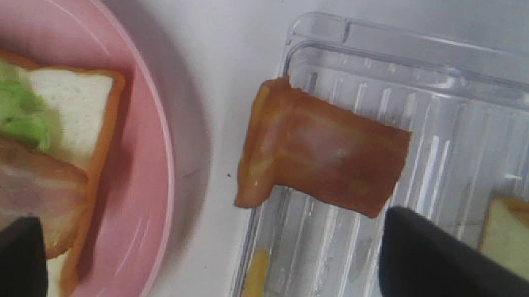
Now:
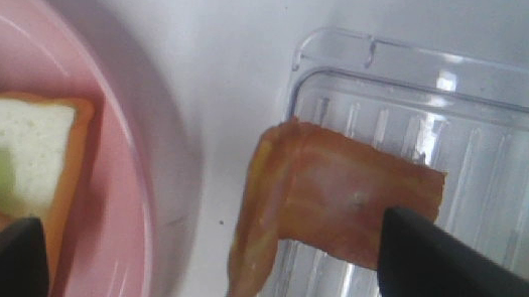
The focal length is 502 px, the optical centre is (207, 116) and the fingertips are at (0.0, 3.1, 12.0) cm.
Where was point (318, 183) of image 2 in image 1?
[308, 141]
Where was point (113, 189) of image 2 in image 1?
[140, 146]
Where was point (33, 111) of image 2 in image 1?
[79, 79]
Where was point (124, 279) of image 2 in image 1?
[149, 218]
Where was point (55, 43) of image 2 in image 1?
[97, 25]
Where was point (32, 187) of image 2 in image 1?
[78, 140]
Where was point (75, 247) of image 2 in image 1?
[108, 194]
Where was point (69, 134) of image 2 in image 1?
[107, 98]
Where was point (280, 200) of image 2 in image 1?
[277, 142]
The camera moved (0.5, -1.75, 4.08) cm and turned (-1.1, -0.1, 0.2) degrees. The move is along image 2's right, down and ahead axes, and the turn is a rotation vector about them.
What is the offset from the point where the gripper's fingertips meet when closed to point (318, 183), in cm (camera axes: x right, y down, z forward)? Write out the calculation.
In image 1: (308, 141)
Lens distortion: small
With the camera's turn undone = (308, 141) rotated by (1.1, 0.1, -0.2) degrees = (309, 131)
Parallax in y = 131 - 183 = -52 px
Pixels from centre = 131 - 116 = 15 px
Depth = (focal length * move down - pixels from centre * move ahead) / parallax = (502 * (-1.75) - 15 * 4.08) / (-52) = (-878.5 - 61.2) / (-52) = -939.7 / (-52) = 18.1 cm
Right of the camera = (x - centre x) * depth / focal length = (318 - 207) * 18.1 / 502 = 4.0 cm
Down from the camera = (y - centre y) * depth / focal length = (183 - 116) * 18.1 / 502 = 2.4 cm
From the fingertips = (right, down, depth) - fingertips = (4.0, 2.4, 18.1) - (0.0, 3.1, 12.0) = (4.0, -0.7, 6.1) cm
If I closed now, would that point be between the fingertips? no
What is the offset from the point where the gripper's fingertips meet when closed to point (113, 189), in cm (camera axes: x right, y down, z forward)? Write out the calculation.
In image 1: (140, 146)
Lens distortion: small
With the camera's turn undone = (140, 146) rotated by (1.1, 0.1, -0.2) degrees = (141, 137)
Parallax in y = 137 - 189 = -52 px
Pixels from centre = 137 - 116 = 21 px
Depth = (focal length * move down - pixels from centre * move ahead) / parallax = (502 * (-1.75) - 21 * 4.08) / (-52) = (-878.5 - 85.68) / (-52) = -964.18 / (-52) = 18.5 cm
Right of the camera = (x - centre x) * depth / focal length = (113 - 207) * 18.5 / 502 = -3.5 cm
Down from the camera = (y - centre y) * depth / focal length = (189 - 116) * 18.5 / 502 = 2.7 cm
From the fingertips = (right, down, depth) - fingertips = (-3.5, 2.7, 18.5) - (0.0, 3.1, 12.0) = (-3.5, -0.4, 6.5) cm
If I closed now, would that point be between the fingertips? no
